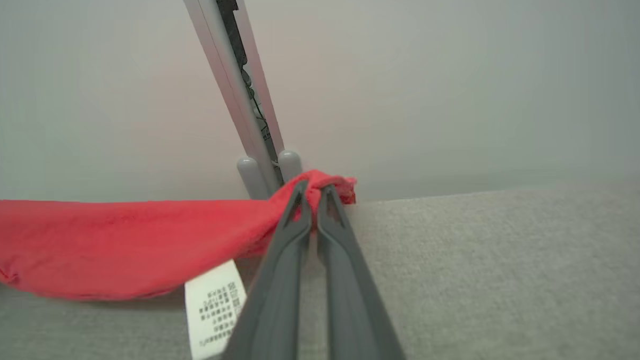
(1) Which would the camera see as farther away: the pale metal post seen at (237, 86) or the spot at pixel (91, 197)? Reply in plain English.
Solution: I'd go with the spot at pixel (91, 197).
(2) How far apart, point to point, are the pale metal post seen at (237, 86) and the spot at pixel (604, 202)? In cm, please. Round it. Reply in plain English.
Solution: Just about 43 cm.
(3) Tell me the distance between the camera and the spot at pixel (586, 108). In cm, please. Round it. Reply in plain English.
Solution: That's 40 cm.
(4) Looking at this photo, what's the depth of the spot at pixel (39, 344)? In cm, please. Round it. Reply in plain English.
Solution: Approximately 14 cm.
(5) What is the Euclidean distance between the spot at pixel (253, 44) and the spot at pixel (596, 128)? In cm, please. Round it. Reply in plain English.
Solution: Just about 58 cm.
